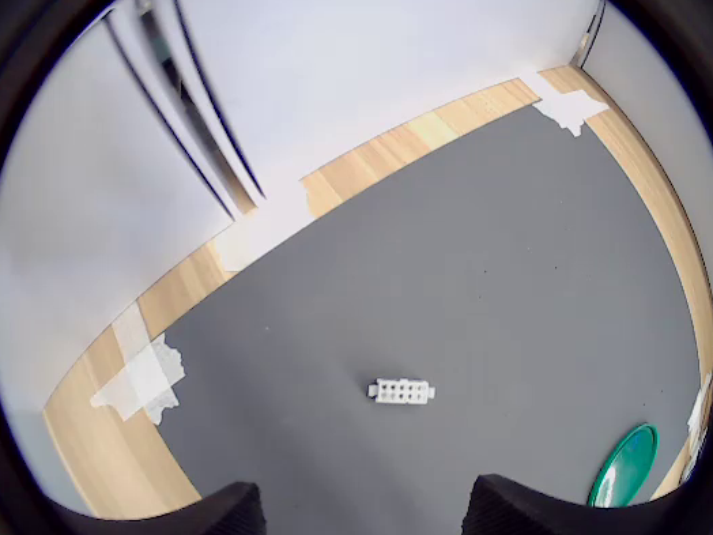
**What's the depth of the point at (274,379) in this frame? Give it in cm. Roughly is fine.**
I'd say 19 cm.

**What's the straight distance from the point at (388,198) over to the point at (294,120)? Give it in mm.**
I'd say 76 mm.

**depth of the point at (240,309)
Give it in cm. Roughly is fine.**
The point at (240,309) sits about 20 cm away.

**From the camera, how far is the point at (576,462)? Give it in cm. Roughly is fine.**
That's 17 cm.

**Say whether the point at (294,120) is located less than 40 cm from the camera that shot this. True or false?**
true

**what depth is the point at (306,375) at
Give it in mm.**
Roughly 192 mm from the viewpoint.

